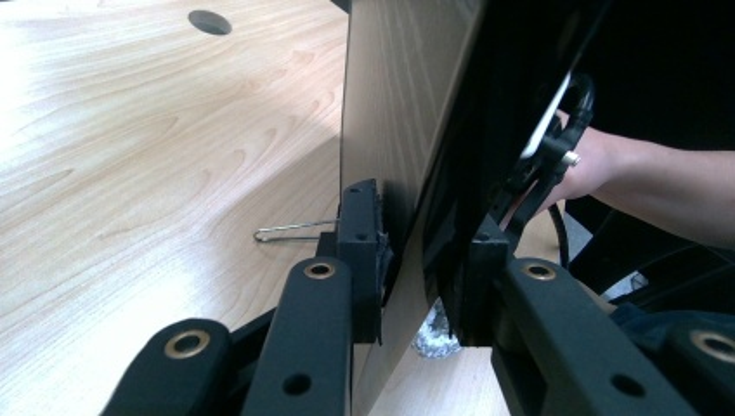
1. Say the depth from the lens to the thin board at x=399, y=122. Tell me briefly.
9.7 centimeters.
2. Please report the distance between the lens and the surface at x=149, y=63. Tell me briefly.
37.0 centimeters.
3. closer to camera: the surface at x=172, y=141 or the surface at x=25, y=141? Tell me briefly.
The surface at x=25, y=141, I think.
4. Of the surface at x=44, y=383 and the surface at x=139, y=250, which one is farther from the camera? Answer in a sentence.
That's the surface at x=139, y=250.
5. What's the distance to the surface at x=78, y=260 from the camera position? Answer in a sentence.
The surface at x=78, y=260 sits about 24.2 centimeters away.
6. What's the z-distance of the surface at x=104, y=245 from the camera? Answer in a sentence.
The surface at x=104, y=245 sits about 25.4 centimeters away.
